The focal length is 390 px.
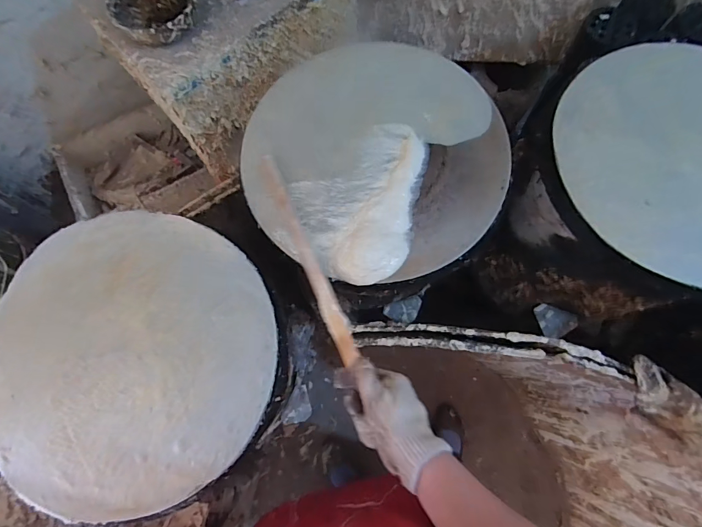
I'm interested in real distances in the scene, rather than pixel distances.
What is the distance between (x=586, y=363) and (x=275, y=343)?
44.9 centimetres

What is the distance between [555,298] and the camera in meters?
0.755

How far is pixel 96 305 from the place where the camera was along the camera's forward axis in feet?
1.657

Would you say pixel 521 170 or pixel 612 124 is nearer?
pixel 612 124

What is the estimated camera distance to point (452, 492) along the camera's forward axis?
1.237ft

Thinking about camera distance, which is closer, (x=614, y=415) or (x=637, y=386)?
(x=637, y=386)

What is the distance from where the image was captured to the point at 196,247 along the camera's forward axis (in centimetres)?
53.6

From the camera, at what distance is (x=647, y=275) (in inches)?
21.75

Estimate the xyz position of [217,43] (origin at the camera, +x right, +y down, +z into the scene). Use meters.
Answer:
(-0.226, -0.369, 0.657)

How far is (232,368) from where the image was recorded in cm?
49.6

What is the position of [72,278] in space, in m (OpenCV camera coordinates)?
(-0.373, 0.020, 0.510)

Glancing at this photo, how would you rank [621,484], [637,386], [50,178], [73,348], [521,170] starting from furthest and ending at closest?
[50,178], [621,484], [521,170], [637,386], [73,348]

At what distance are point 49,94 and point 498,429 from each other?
1.746 meters

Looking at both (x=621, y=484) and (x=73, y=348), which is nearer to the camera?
(x=73, y=348)

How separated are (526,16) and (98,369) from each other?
1.209 meters

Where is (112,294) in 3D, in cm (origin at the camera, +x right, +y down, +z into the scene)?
(-31.8, 4.2, 51.0)

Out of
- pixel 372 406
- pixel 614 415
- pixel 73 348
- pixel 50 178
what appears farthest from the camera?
pixel 50 178

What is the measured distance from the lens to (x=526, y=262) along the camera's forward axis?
2.453 ft

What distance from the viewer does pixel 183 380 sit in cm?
48.7

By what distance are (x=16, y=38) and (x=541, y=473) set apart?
1.931 meters

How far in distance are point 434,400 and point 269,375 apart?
953mm

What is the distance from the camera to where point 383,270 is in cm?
52.0

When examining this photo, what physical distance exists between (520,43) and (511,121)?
22.1 centimetres
